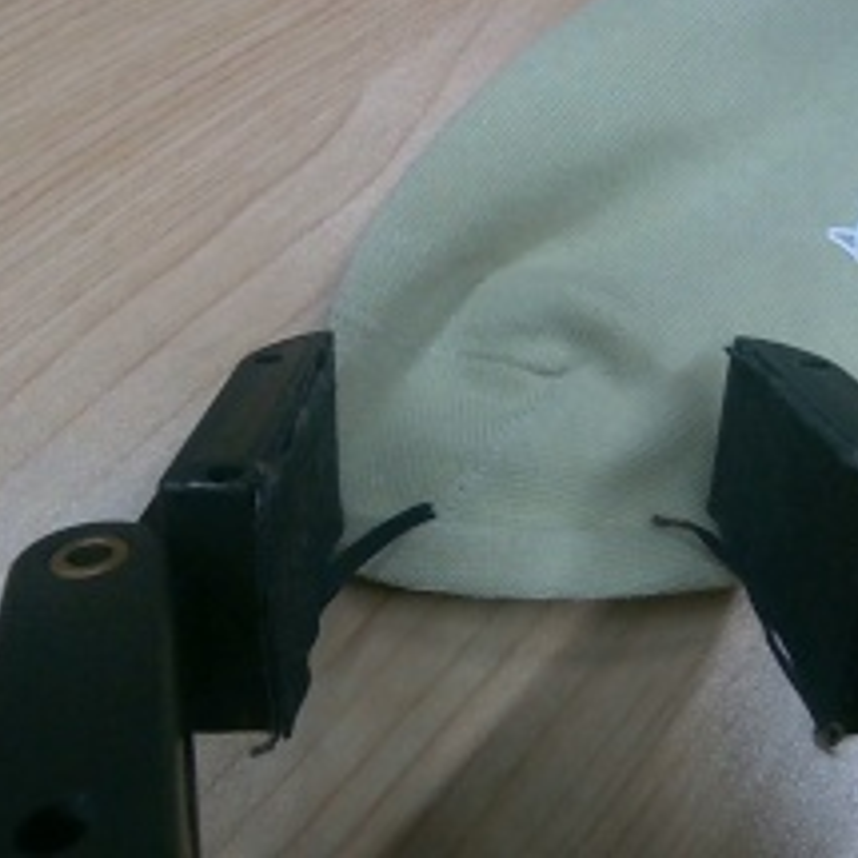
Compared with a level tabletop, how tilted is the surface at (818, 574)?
83 deg
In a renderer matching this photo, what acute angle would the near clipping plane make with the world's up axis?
69 deg
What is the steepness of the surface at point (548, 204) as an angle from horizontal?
24 deg
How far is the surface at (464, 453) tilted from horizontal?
8 deg
